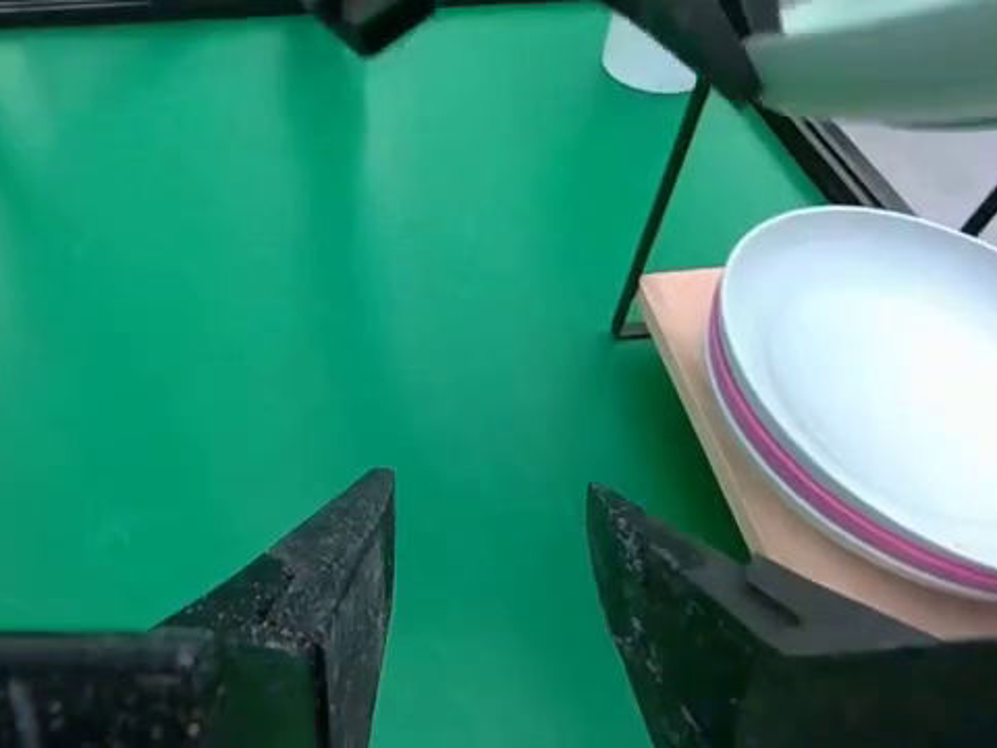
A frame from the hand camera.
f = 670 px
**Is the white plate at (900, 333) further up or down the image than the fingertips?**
The white plate at (900, 333) is further up in the image.

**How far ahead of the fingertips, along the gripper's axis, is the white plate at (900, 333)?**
18.9 cm or so.

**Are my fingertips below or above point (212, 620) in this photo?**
The fingertips appear above point (212, 620) in the photo.

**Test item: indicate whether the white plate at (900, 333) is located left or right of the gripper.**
Right!

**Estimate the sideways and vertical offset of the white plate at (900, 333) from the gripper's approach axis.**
Move 20.4 cm to the right and 3.0 cm down.

